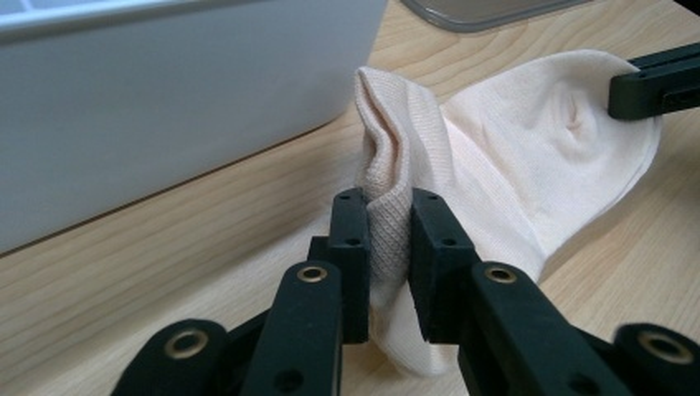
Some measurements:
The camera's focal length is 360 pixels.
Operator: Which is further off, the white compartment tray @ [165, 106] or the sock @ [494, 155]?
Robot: the sock
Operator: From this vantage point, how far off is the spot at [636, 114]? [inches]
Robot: approx. 6.8 in
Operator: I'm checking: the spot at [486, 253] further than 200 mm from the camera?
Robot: no
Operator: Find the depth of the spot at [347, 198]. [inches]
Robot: approx. 3.9 in
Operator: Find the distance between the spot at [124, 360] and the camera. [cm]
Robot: approx. 10.8 cm
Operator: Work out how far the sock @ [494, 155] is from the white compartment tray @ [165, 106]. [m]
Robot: approx. 0.136 m
